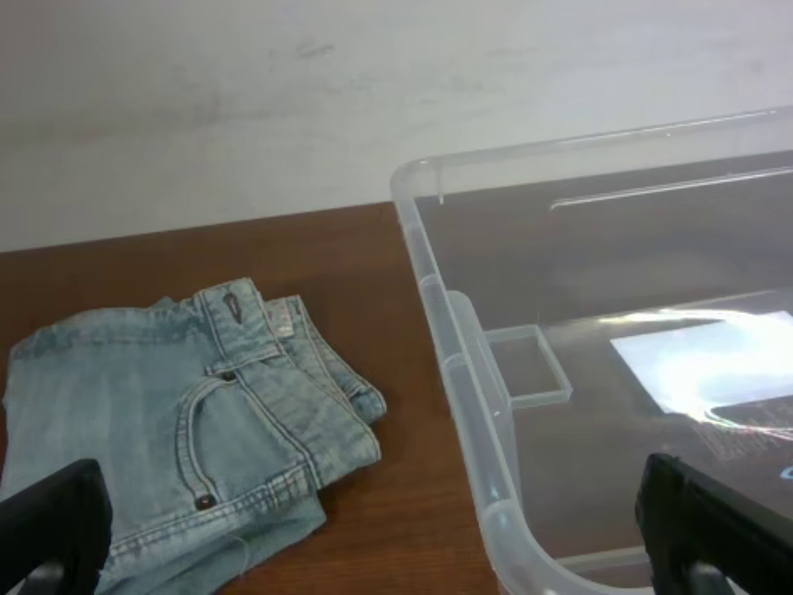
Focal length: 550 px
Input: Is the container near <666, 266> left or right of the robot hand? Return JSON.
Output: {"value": "right"}
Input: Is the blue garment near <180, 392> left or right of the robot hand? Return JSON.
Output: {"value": "left"}
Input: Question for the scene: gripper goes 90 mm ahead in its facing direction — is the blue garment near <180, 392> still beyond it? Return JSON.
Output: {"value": true}
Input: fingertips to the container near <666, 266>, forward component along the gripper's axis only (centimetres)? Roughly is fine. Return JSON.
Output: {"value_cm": 28}
